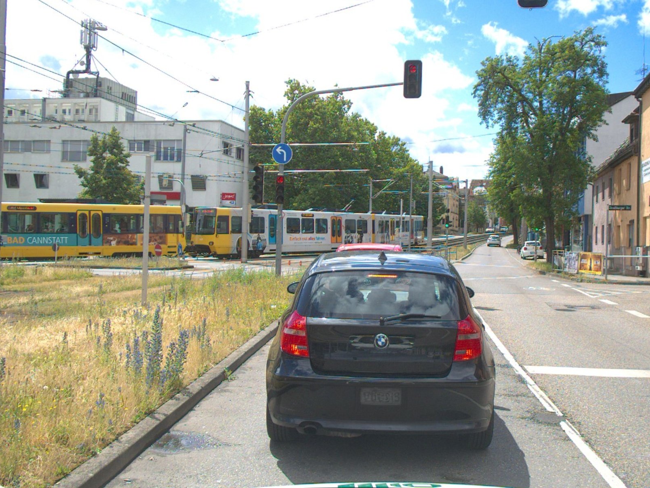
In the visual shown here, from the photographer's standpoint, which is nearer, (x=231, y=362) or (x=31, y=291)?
(x=231, y=362)

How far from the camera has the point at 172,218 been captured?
139 ft

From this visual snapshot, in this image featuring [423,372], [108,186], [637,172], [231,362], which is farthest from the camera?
[108,186]

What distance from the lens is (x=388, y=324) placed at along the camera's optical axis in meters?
4.31

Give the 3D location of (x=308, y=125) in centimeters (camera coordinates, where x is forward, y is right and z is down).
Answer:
(7605, -191, -1311)

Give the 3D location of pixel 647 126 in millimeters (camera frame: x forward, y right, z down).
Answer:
(29578, 14889, -5161)

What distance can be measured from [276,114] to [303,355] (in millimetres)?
77364

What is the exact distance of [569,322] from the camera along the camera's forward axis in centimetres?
1281

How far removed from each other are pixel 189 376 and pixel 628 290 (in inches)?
715

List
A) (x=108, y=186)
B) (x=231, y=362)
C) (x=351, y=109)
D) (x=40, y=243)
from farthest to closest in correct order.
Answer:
(x=351, y=109) → (x=108, y=186) → (x=40, y=243) → (x=231, y=362)

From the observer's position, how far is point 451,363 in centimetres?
434

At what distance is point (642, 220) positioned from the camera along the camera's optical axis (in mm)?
30442

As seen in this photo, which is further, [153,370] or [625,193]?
[625,193]

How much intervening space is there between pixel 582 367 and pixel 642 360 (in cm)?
109

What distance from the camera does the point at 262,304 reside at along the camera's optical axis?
41.5ft

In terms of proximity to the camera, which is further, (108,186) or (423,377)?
(108,186)

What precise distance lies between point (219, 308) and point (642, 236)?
24.9 meters

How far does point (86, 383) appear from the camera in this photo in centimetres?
597

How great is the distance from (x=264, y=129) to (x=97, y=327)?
7187cm

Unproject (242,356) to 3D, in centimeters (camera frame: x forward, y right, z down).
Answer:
(806, -100, 130)

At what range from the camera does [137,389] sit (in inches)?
224

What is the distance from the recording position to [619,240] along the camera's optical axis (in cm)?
3617

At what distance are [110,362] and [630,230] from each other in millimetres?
32329
